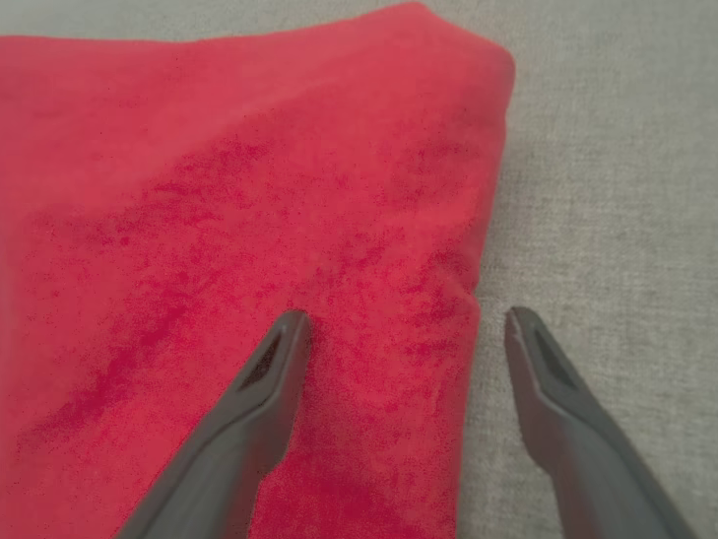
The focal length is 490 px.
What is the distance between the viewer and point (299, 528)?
98 mm

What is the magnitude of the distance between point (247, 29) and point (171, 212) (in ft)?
0.561

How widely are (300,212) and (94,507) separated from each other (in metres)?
0.078

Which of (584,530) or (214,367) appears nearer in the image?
(584,530)

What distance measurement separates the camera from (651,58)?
5.69 inches

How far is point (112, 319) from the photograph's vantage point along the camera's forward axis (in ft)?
0.383

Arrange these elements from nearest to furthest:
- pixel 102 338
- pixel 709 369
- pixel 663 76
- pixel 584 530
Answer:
1. pixel 584 530
2. pixel 709 369
3. pixel 102 338
4. pixel 663 76

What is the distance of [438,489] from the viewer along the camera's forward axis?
0.091 meters

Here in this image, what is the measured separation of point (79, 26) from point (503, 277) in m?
0.382

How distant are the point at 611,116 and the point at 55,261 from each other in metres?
0.153

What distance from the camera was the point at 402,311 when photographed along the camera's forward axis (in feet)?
0.325

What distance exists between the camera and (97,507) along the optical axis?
0.349ft

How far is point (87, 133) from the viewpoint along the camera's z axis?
0.142 metres

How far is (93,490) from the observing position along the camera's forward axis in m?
0.108

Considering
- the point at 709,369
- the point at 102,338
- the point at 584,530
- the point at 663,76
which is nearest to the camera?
the point at 584,530

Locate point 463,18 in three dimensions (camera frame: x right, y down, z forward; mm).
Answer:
(41, -99, 190)

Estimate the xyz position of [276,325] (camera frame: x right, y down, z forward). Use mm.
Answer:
(-16, 11, 97)

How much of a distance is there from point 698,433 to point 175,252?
0.397ft

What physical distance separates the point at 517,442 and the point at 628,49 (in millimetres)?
130

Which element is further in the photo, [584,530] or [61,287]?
[61,287]

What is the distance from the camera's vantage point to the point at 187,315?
11.7cm

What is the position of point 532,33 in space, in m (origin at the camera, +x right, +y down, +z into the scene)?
(0.062, -0.084, 0.169)

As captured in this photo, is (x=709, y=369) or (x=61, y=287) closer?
(x=709, y=369)
